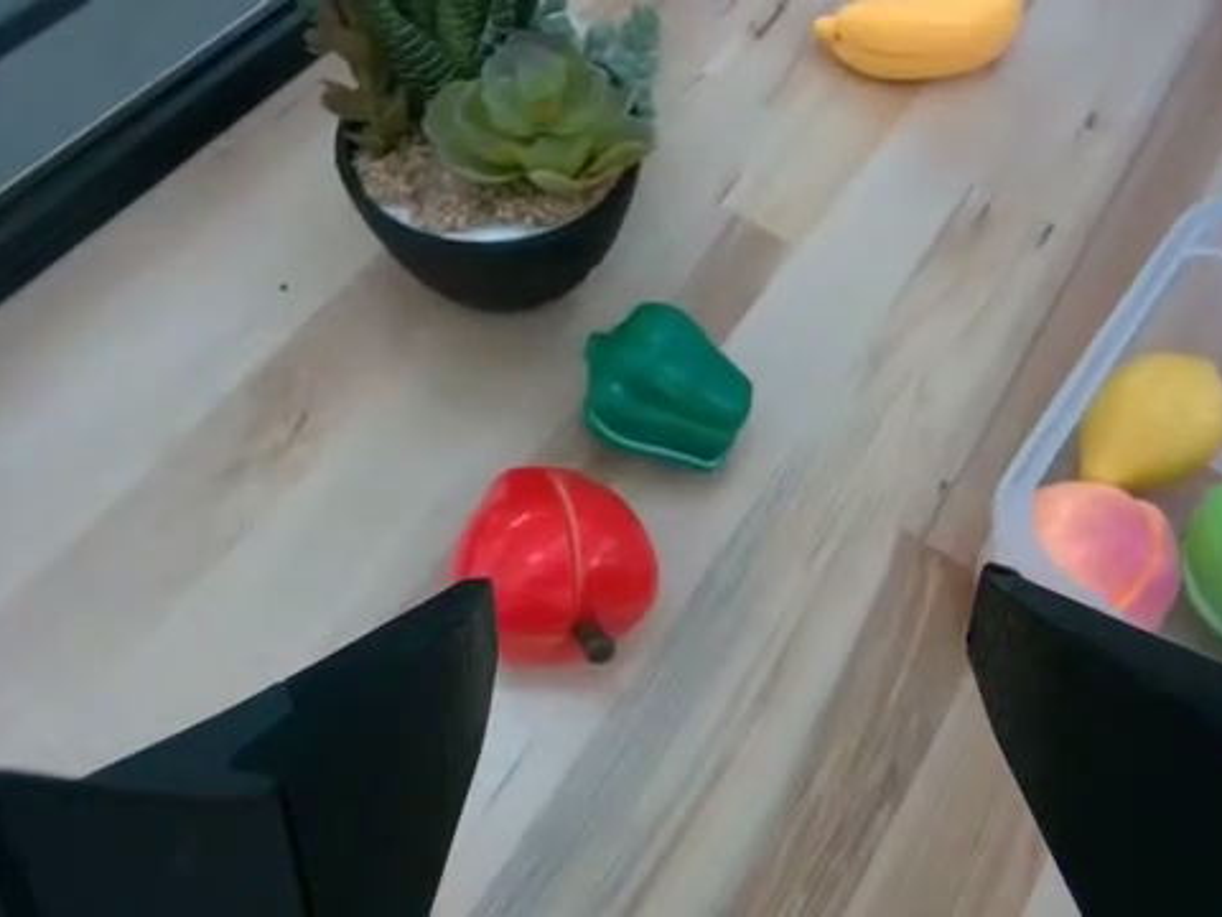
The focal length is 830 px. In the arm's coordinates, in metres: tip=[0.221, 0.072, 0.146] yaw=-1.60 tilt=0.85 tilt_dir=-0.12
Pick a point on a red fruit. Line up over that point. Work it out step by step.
Red fruit: pixel (561, 554)
Spot straight below the gripper: (637, 777)
Offset right in the image ≈ -0.024 m
Offset up in the image ≈ 0.050 m
Image right, in the arm's axes = (cos(yaw), sin(yaw)) = (cos(-1.60), sin(-1.60)) = (-0.029, -1.000)
Image up, in the arm's axes = (-sin(yaw), cos(yaw)) = (1.000, -0.029)
Move = offset right × image right + offset up × image up = -0.024 × (-0.029, -1.000) + 0.050 × (1.000, -0.029) = (0.051, 0.023) m
New position = tip + move = (0.221, 0.072) + (0.051, 0.023) = (0.272, 0.095) m
Length of the move = √(0.051² + 0.023²) = 0.056 m
Lined up to begin with (within 0.02 m)? 0.056 ≥ 0.02, so no
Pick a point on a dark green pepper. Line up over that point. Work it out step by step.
Dark green pepper: pixel (665, 385)
Spot straight below the gripper: (637, 777)
Offset right in the image ≈ 0.005 m
Offset up in the image ≈ 0.110 m
Image right, in the arm's axes = (cos(yaw), sin(yaw)) = (cos(-1.60), sin(-1.60)) = (-0.029, -1.000)
Image up, in the arm's axes = (-sin(yaw), cos(yaw)) = (1.000, -0.029)
Move = offset right × image right + offset up × image up = 0.005 × (-0.029, -1.000) + 0.110 × (1.000, -0.029) = (0.110, -0.008) m
New position = tip + move = (0.221, 0.072) + (0.110, -0.008) = (0.331, 0.064) m
Length of the move = √(0.110² + (-0.008)²) = 0.110 m
Lined up to begin with (within 0.02 m)? 0.110 ≥ 0.02, so no
